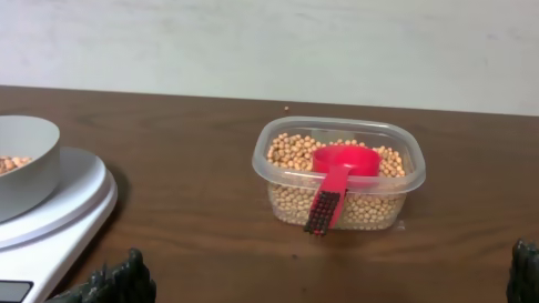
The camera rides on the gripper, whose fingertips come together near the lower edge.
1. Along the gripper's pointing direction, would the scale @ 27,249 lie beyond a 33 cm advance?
No.
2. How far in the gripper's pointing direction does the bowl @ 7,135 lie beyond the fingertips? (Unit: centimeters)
23.2 cm.
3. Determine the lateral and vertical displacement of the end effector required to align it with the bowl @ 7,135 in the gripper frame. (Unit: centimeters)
29.1 cm to the left and 4.6 cm down.
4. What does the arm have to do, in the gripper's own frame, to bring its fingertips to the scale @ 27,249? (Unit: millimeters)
233 mm to the left, 110 mm down and 151 mm forward.
